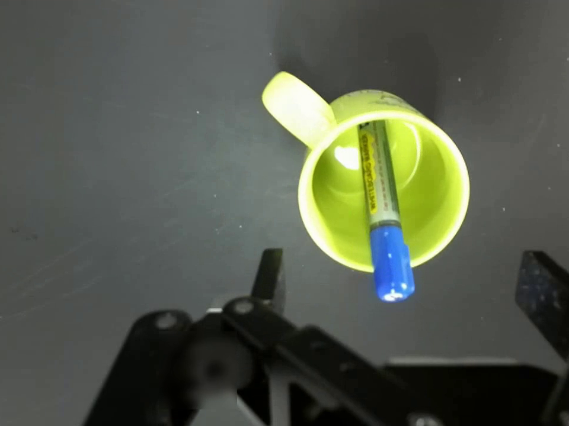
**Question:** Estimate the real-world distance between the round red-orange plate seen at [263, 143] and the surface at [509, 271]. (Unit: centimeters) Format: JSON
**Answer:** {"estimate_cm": null}

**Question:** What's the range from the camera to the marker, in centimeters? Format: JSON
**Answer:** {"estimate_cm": 24.1}

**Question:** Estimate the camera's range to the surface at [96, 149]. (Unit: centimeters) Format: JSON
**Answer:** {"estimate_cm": 32.5}

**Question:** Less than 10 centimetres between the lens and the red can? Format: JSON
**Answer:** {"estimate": null}

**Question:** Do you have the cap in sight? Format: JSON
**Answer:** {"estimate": true}

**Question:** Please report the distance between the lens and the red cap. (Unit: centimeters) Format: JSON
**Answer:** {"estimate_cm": null}

